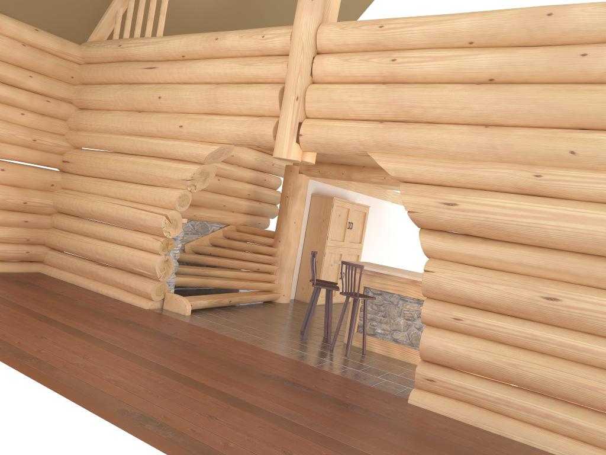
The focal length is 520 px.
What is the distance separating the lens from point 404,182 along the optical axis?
6.37 metres

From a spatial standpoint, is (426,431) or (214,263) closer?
(426,431)

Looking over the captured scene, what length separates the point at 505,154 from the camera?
5.61 m

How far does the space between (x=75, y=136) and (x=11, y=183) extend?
1.40 meters

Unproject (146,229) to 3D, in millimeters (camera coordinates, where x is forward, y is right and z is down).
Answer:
(8579, -2559, 34)

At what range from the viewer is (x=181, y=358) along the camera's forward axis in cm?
609

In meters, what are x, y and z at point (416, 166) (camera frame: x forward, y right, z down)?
(6.14, 1.33, -0.71)

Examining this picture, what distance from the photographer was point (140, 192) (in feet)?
29.0

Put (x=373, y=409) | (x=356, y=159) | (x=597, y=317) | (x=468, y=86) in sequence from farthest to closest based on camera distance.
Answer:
1. (x=356, y=159)
2. (x=468, y=86)
3. (x=373, y=409)
4. (x=597, y=317)

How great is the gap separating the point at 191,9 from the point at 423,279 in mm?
7886

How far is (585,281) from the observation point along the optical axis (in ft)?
17.0

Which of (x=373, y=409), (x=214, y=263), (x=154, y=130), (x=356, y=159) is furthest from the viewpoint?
(x=214, y=263)

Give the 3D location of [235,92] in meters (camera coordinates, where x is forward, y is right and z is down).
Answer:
(7.71, -0.99, -1.99)

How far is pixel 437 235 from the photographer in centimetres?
603

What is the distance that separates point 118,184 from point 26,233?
2.12 metres

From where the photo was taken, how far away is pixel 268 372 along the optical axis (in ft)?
20.0

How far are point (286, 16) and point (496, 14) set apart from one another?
7.49 metres

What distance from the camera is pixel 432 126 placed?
6105 mm

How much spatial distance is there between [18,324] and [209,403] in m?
3.02

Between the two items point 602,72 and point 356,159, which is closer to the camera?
point 602,72

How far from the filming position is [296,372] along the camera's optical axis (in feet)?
20.7

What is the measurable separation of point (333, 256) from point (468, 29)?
676cm
